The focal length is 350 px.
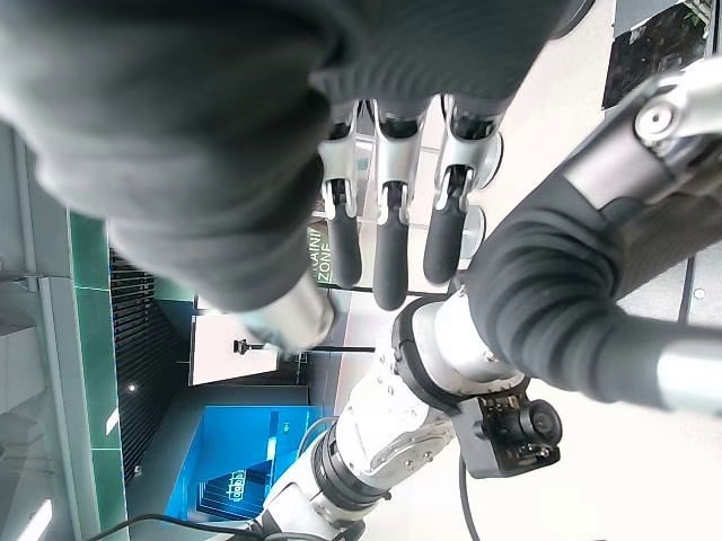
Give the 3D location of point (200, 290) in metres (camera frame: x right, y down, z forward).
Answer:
(-0.031, 0.001, 0.077)

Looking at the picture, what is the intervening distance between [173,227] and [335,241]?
0.12 m

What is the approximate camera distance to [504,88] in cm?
7.8

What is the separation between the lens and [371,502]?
269 millimetres

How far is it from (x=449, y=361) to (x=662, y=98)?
0.14m

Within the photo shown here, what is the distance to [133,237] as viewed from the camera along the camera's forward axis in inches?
2.52

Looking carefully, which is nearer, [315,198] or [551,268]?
[315,198]

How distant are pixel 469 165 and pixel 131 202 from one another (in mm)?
113

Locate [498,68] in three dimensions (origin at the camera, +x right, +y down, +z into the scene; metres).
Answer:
(0.031, -0.044, 0.071)

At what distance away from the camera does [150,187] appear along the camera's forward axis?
54mm

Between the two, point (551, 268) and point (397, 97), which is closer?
point (397, 97)

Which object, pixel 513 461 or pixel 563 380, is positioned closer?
pixel 563 380

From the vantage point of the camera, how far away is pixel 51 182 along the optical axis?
5.6cm

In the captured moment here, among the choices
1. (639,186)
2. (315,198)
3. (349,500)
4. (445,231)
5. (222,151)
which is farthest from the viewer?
(349,500)

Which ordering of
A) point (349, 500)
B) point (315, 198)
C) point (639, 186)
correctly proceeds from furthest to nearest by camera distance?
1. point (349, 500)
2. point (639, 186)
3. point (315, 198)

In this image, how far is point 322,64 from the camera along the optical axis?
58mm

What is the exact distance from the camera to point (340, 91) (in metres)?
0.07

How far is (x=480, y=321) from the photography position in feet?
0.46

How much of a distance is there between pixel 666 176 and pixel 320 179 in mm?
107

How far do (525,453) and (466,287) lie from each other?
4.48 inches

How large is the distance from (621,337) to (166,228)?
0.384 feet

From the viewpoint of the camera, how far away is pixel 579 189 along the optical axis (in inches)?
4.71

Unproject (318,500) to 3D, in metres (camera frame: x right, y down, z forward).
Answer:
(-0.019, 0.163, 0.273)
